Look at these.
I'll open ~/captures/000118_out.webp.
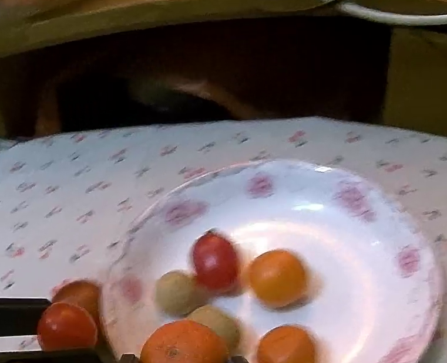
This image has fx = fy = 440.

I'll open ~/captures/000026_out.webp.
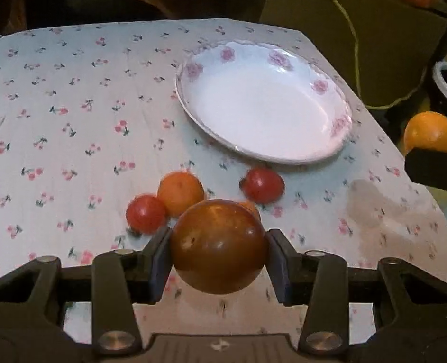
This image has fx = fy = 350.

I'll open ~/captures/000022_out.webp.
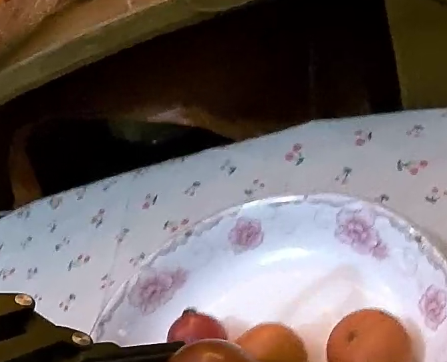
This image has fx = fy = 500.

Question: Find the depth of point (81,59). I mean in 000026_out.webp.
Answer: 0.357 meters.

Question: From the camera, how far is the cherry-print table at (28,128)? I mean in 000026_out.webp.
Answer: 0.283 meters.

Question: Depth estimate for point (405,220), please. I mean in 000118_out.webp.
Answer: 0.236 meters.

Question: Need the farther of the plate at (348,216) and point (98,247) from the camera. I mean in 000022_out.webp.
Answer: Point (98,247).

